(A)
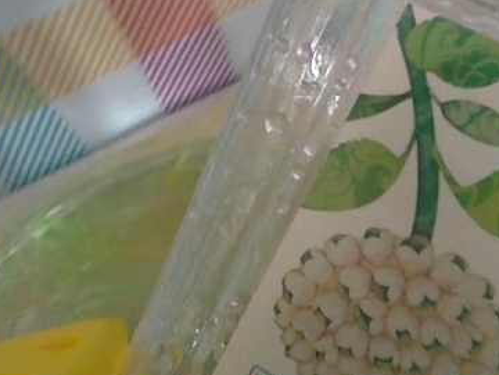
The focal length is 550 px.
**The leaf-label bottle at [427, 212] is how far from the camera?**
roughly 6.0 cm

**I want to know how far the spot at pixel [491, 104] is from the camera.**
roughly 5.8 cm

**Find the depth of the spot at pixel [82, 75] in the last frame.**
roughly 51.3 cm

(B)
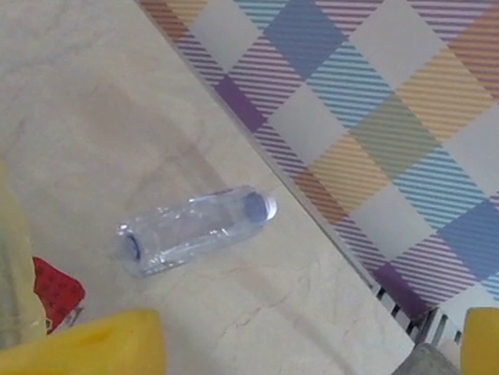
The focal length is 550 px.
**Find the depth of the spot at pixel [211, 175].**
roughly 63.7 cm

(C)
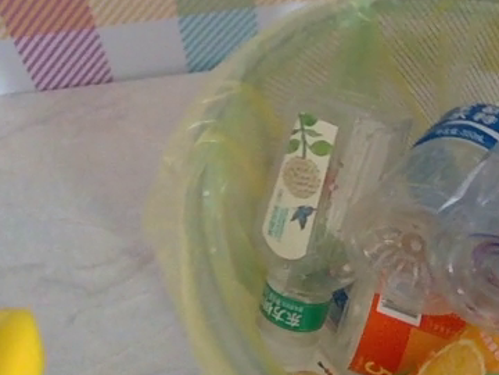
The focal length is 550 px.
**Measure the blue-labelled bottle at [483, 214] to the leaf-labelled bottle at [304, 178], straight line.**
roughly 12.5 cm

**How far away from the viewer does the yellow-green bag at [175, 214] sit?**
roughly 20.9 cm

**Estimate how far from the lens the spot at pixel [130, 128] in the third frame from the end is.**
roughly 59.3 cm

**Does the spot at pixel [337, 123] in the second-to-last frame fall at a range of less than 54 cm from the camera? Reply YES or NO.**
NO

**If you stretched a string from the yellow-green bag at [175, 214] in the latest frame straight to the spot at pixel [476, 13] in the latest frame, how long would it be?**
roughly 20.9 cm

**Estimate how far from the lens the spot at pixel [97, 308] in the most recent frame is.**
roughly 49.8 cm

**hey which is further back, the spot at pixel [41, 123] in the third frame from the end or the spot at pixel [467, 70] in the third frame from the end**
the spot at pixel [41, 123] in the third frame from the end

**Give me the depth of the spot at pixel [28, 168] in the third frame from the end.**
roughly 57.3 cm

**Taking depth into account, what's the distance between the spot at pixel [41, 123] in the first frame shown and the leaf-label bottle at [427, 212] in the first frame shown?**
roughly 52.7 cm

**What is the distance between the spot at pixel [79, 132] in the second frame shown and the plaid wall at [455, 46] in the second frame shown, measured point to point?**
roughly 42.0 cm

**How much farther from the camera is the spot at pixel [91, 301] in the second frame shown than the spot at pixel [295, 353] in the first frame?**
42.2 cm

